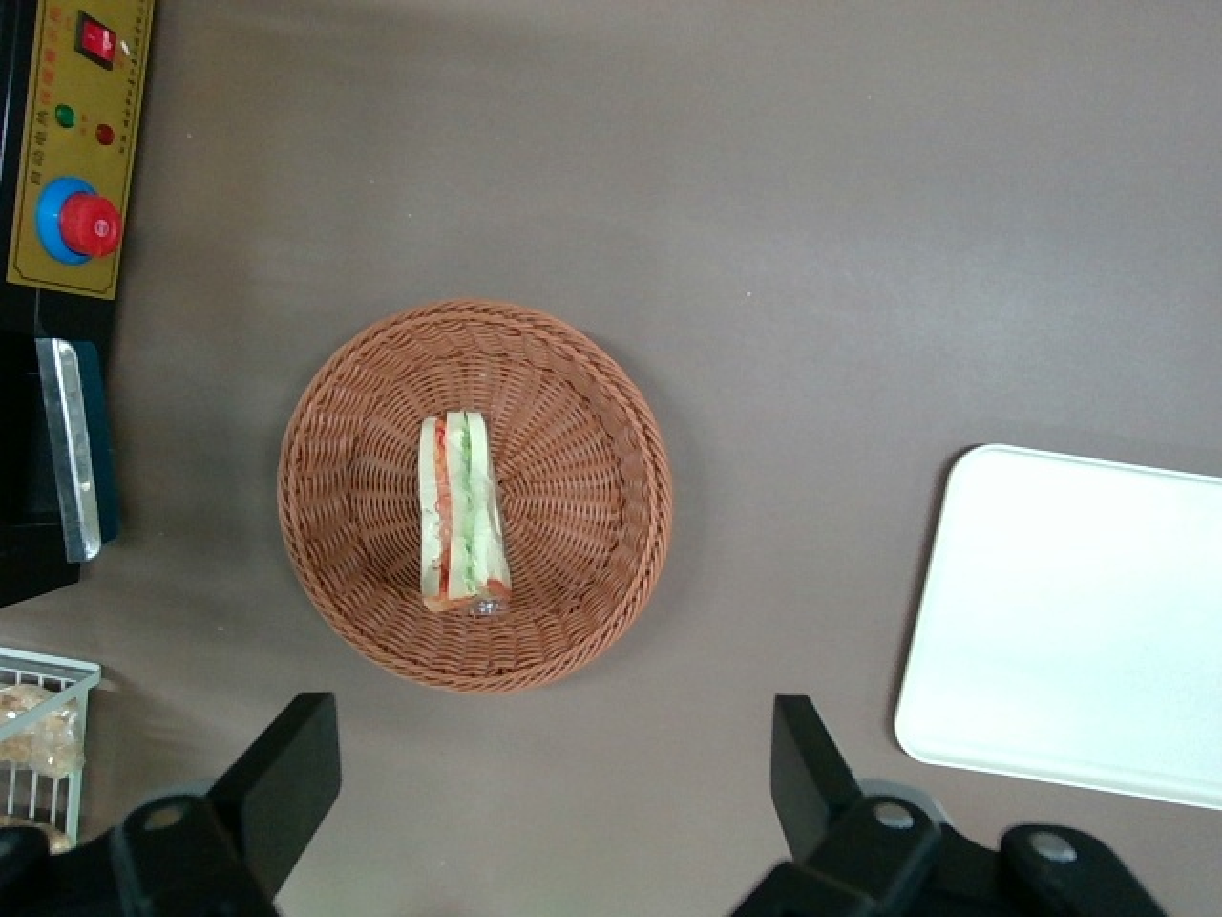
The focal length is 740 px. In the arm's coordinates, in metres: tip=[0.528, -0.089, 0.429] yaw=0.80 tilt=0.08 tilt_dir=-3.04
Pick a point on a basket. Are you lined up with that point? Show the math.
Basket: at (579, 453)
Spot straight below the gripper: (628, 476)
Error right in the image ≈ -0.038 m
Error up in the image ≈ 0.016 m
Image right, in the arm's axes = (cos(yaw), sin(yaw)) = (cos(0.80), sin(0.80)) = (0.697, 0.717)
Image up, in the arm's axes = (-sin(yaw), cos(yaw)) = (-0.717, 0.697)
Move = error right × image right + error up × image up = -0.038 × (0.697, 0.717) + 0.016 × (-0.717, 0.697) = (-0.038, -0.016) m
Target = tip + move = (0.528, -0.089) + (-0.038, -0.016) = (0.490, -0.105) m
Length of the move = √((-0.038)² + (-0.016)²) = 0.041 m
Lined up (within 0.02 m)? 0.041 ≥ 0.02, so no
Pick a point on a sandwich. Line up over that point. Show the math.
Sandwich: at (464, 572)
Spot straight below the gripper: (628, 476)
Error right in the image ≈ -0.105 m
Error up in the image ≈ -0.054 m
Image right, in the arm's axes = (cos(yaw), sin(yaw)) = (cos(0.80), sin(0.80)) = (0.697, 0.717)
Image up, in the arm's axes = (-sin(yaw), cos(yaw)) = (-0.717, 0.697)
Move = error right × image right + error up × image up = -0.105 × (0.697, 0.717) + (-0.054) × (-0.717, 0.697) = (-0.034, -0.113) m
Target = tip + move = (0.528, -0.089) + (-0.034, -0.113) = (0.494, -0.202) m
Length of the move = √((-0.034)² + (-0.113)²) = 0.118 m
Lined up already (within 0.02 m)? 0.118 ≥ 0.02, so no
